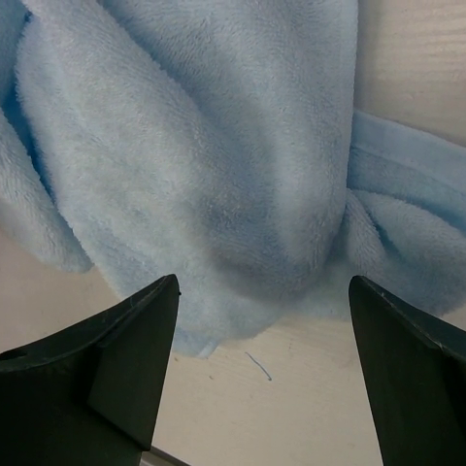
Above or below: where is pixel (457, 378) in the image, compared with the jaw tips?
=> below
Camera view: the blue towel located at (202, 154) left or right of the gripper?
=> left
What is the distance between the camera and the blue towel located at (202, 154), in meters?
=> around 0.141 meters
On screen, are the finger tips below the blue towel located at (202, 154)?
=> yes
